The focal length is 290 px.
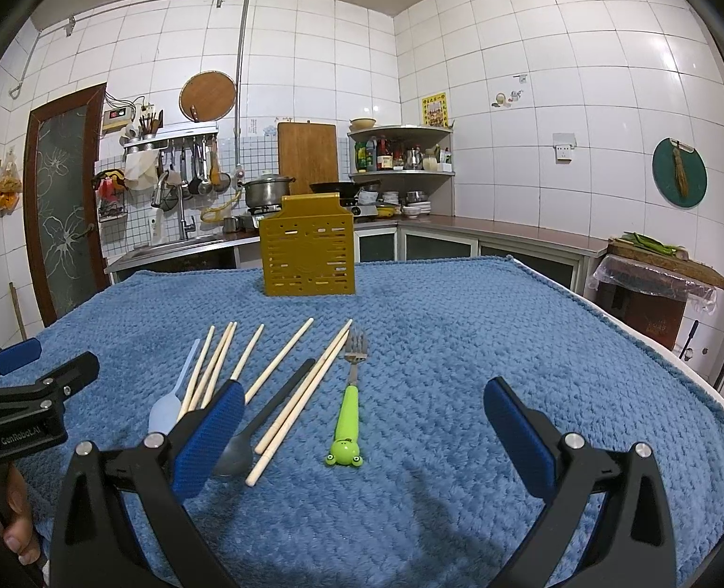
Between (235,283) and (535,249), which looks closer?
(235,283)

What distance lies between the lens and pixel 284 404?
22.2 centimetres

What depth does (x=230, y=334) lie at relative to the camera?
0.329 m

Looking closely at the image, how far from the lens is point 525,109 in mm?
1258

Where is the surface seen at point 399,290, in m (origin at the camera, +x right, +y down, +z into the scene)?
(0.063, -0.006, 0.479)

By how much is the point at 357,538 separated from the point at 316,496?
0.038 meters

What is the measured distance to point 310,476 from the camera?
15.5 cm

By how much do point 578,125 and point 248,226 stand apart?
186.7cm

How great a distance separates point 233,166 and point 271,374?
1675 millimetres

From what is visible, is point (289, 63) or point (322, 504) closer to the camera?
point (322, 504)

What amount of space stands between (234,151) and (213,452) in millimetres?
1848

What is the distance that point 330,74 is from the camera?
1679 millimetres

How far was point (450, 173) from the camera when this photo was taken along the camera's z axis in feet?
5.946

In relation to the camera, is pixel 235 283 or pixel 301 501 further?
pixel 235 283

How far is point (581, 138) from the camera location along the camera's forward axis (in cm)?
103.9

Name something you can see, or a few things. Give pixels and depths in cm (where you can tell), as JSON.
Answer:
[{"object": "wrapped box", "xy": [654, 292]}, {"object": "dark grey spoon", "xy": [244, 438], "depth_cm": 17.7}, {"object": "pale blue spoon", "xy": [166, 412], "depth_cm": 18.4}, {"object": "blue towel", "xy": [456, 339], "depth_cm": 31.7}, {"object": "green frog handle", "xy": [349, 419], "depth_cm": 19.4}, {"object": "gold perforated utensil holder", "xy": [308, 247], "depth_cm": 44.6}]

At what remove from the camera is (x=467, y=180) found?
1.767m

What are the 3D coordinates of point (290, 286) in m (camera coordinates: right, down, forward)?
(-0.117, -0.012, 0.466)
